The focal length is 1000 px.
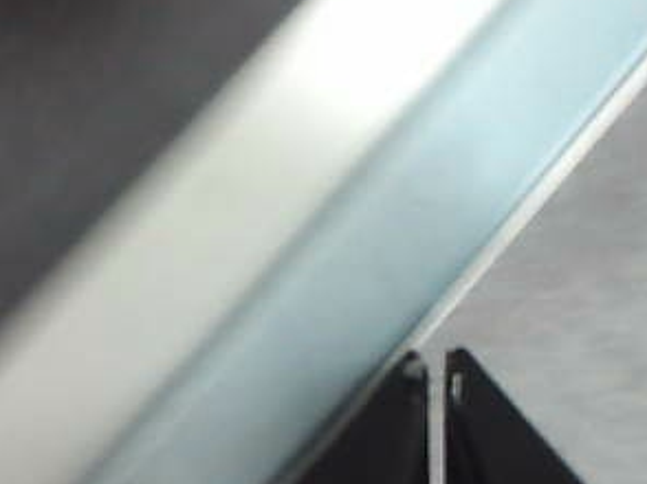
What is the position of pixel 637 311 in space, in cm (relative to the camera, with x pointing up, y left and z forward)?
(-1.5, -6.5, 20.6)

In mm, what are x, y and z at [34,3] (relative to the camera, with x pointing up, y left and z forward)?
(47, 56, 200)

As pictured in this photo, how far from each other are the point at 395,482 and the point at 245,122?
0.048 m

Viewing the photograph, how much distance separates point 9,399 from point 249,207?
3.4cm

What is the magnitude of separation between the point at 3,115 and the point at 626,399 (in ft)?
0.447

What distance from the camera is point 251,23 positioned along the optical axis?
20.1 centimetres

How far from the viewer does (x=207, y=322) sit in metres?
0.118

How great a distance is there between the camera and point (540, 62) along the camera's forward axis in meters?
0.116

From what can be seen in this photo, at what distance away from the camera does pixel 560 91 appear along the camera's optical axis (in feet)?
0.387

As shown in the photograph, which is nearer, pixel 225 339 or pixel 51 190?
pixel 225 339

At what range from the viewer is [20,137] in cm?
20.0

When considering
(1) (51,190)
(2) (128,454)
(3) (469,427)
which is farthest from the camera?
(1) (51,190)

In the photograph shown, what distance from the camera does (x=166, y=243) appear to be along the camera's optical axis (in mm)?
119

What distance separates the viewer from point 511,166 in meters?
0.119

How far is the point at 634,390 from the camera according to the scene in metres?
0.206

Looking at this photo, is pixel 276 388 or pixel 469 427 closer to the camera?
pixel 469 427

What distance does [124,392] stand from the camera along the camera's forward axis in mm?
120

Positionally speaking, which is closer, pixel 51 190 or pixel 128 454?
pixel 128 454

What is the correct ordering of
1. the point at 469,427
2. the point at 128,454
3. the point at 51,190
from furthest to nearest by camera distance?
the point at 51,190, the point at 128,454, the point at 469,427

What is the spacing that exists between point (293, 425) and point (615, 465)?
0.108 metres

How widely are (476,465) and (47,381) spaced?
53 millimetres

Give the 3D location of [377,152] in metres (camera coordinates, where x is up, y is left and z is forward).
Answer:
(0.010, -0.006, 0.116)
